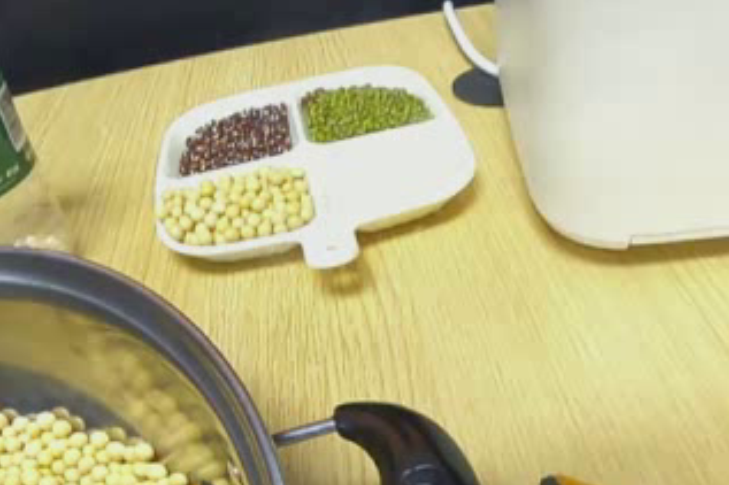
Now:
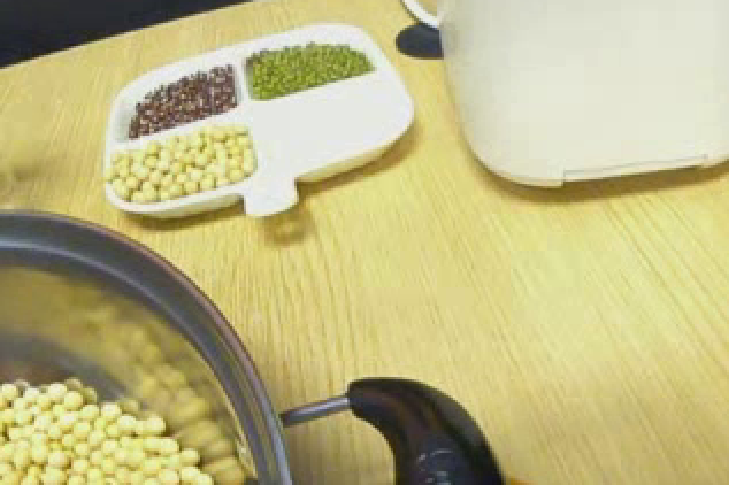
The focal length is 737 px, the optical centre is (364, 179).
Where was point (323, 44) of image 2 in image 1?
[379, 87]
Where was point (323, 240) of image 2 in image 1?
[381, 292]
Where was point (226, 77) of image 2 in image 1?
[280, 115]
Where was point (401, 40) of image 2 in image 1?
[458, 86]
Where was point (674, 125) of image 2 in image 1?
out of view
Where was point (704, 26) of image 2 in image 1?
out of view
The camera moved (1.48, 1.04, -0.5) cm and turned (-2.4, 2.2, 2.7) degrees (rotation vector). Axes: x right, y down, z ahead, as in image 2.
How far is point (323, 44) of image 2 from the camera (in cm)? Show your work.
In image 1: (379, 87)
Lens distortion: too large to triangulate
Depth ≈ 42.4 cm
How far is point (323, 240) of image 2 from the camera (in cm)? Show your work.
In image 1: (381, 292)
Lens distortion: too large to triangulate
Depth ≈ 29.8 cm
